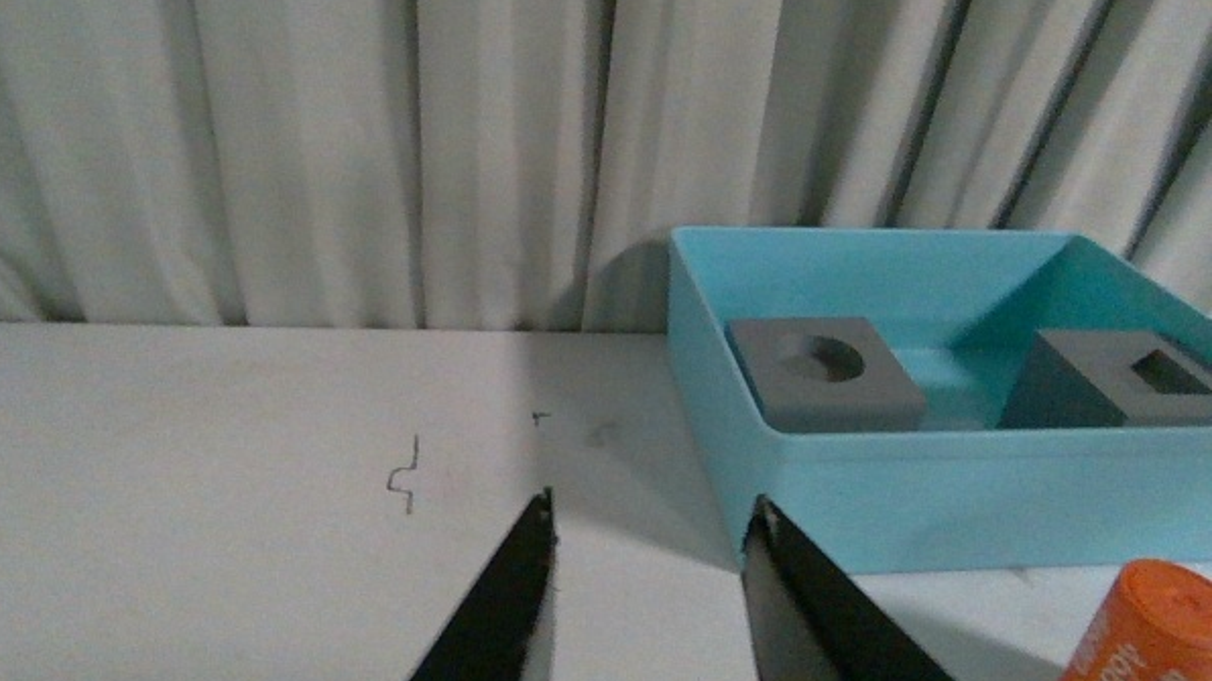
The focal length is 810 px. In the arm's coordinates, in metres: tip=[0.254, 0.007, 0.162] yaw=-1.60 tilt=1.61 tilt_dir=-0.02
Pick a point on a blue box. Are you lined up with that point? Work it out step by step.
Blue box: pixel (956, 492)
Going straight down, the gripper lands: below the picture
Error right in the picture ≈ 0.199 m
Error up in the picture ≈ 0.237 m
Picture right, in the arm's axes = (cos(yaw), sin(yaw)) = (cos(-1.60), sin(-1.60)) = (-0.029, -1.000)
Picture up, in the arm's axes = (-sin(yaw), cos(yaw)) = (1.000, -0.029)
Move = error right * picture right + error up * picture up = 0.199 * (-0.029, -1.000) + 0.237 * (1.000, -0.029) = (0.231, -0.206) m
Target = tip + move = (0.254, 0.007) + (0.231, -0.206) = (0.485, -0.199) m
Length of the move = sqrt(0.231^2 + (-0.206)^2) = 0.310 m
Lined up (within 0.02 m)? 0.310 >= 0.02, so no
